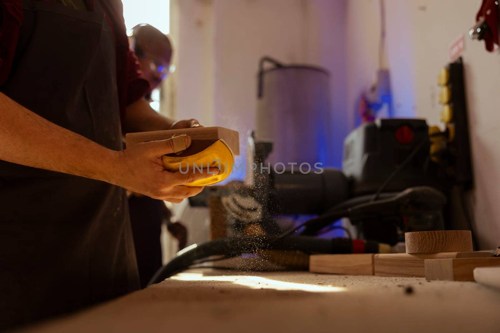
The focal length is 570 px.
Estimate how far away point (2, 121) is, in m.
0.906
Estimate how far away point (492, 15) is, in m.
1.360
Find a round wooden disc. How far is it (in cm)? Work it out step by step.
Location: (438, 241)
Edge pixels: (404, 242), (471, 240)
Span in the image = sqrt((471 - 404)^2 + (242 - 240)^2) = 67 px
True span ≈ 11.9 cm
Distance from the camera = focal length * true span / span in the image = 570 * 11.9 / 67 = 101.2 cm
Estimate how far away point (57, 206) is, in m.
1.100
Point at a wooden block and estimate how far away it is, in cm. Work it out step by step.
Location: (413, 262)
Edge pixels: (374, 267), (489, 252)
Span in the image = sqrt((489 - 374)^2 + (267 - 252)^2) = 116 px
True span ≈ 21.5 cm
Distance from the camera = focal length * true span / span in the image = 570 * 21.5 / 116 = 105.6 cm
